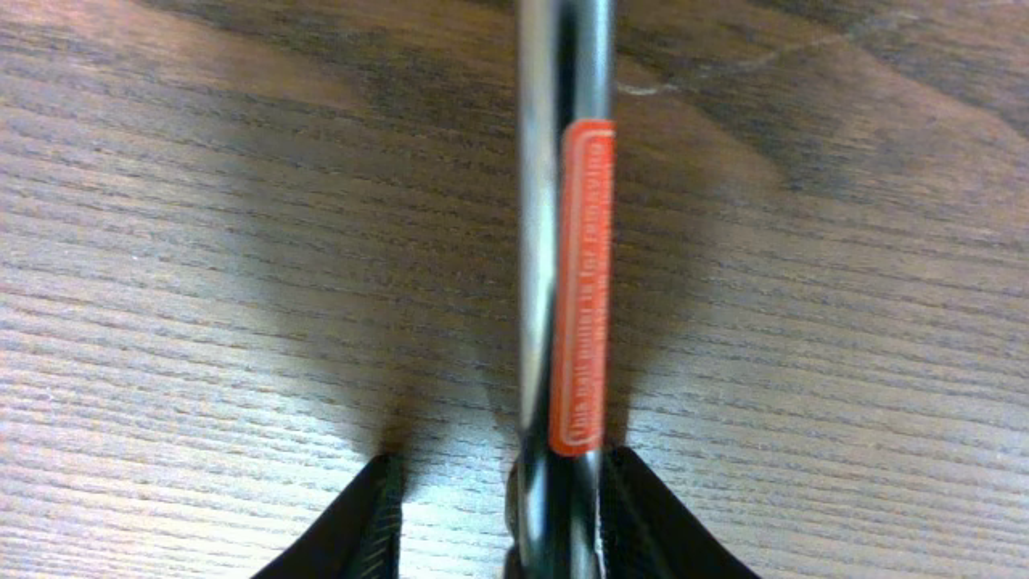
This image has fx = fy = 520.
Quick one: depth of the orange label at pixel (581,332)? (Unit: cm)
Somewhere near 7.5 centimetres.
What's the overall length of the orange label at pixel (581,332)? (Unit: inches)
I'd guess 1.9 inches.
